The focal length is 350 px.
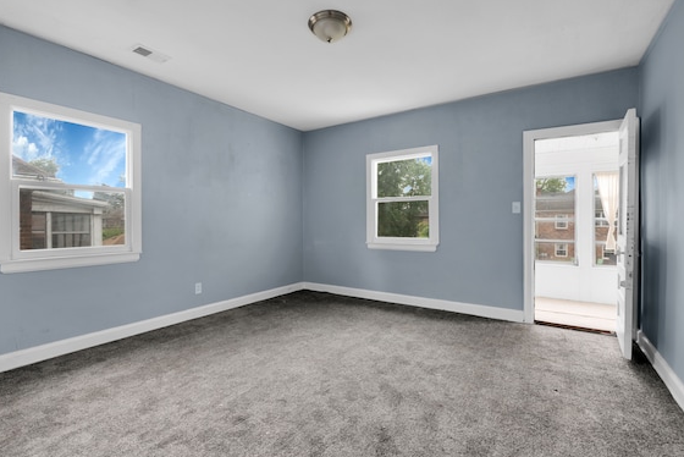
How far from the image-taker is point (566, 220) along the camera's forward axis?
19.5 ft

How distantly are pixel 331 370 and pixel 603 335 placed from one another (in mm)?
2762

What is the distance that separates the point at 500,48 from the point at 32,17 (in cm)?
361

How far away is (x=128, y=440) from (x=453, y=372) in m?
2.11

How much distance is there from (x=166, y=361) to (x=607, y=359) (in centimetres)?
353

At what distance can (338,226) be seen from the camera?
5.31 meters

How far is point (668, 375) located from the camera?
2445mm

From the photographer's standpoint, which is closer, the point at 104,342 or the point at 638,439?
the point at 638,439

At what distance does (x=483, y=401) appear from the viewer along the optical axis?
2.22m

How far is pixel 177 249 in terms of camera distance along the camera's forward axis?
376 centimetres

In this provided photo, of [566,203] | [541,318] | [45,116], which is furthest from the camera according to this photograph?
[566,203]

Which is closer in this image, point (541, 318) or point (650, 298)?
point (650, 298)

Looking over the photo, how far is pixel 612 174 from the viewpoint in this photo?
5.49m

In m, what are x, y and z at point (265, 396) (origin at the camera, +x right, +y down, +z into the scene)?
(-0.50, 1.08, 2.24)

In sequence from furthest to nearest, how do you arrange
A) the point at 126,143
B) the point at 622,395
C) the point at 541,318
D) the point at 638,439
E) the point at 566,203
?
the point at 566,203, the point at 541,318, the point at 126,143, the point at 622,395, the point at 638,439

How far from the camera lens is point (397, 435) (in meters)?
1.85

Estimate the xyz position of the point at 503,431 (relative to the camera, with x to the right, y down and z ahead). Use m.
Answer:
(0.85, 1.07, 1.90)

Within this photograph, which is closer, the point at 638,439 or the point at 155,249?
the point at 638,439

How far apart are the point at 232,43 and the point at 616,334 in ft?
14.6

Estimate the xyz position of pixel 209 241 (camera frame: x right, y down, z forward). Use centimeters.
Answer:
(-159, 15, 412)

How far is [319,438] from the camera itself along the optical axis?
181 centimetres

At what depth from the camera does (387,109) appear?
4581 millimetres

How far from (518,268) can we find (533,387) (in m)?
1.80
